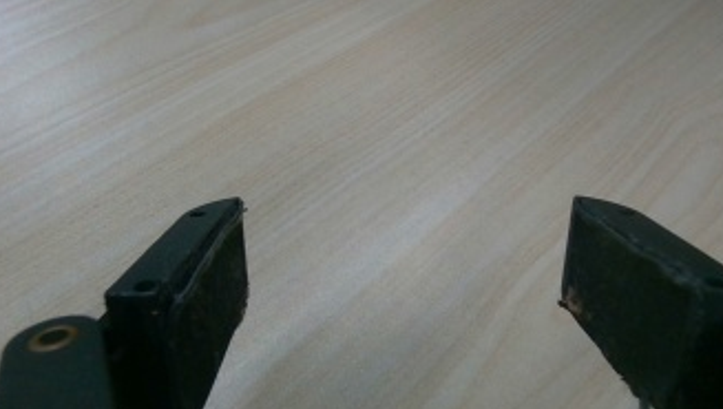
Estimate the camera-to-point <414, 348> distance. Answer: approximately 13.1 cm
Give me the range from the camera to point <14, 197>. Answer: approximately 15.0 cm
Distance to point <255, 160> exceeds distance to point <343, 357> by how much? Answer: approximately 3.4 cm
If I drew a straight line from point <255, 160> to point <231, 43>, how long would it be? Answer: approximately 6.2 cm
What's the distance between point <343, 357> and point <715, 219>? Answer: approximately 13.2 cm
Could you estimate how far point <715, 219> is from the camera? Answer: approximately 15.8 cm
